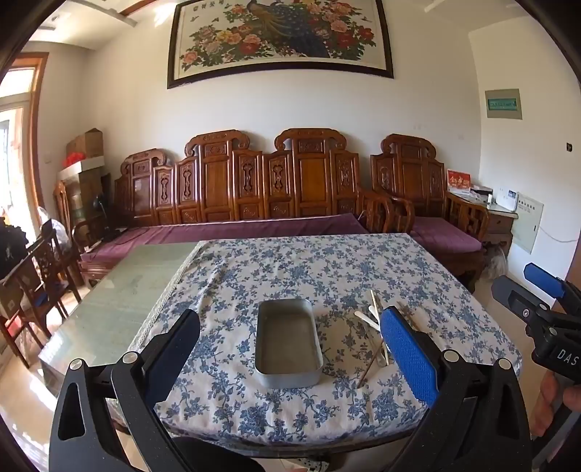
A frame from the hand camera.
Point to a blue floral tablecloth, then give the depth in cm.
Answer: (309, 268), 75.0 centimetres
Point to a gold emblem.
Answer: I don't see any gold emblem in this image.
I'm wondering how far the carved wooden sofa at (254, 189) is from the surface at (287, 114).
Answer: 62.7 centimetres
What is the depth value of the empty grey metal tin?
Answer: 46.1 centimetres
